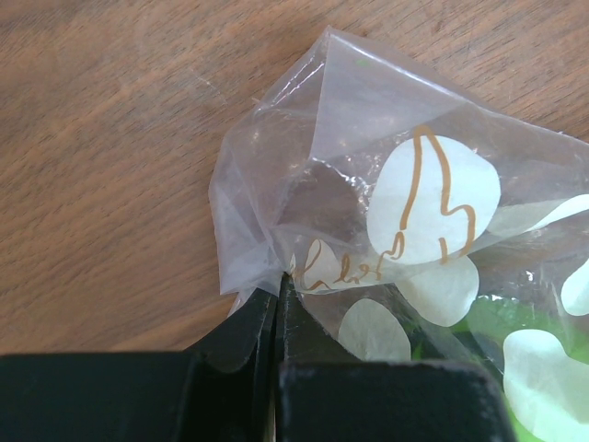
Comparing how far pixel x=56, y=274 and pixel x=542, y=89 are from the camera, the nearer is pixel x=542, y=89.
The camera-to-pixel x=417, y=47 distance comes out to 11.2 centimeters.
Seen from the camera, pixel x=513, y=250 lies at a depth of 14.8 centimeters.
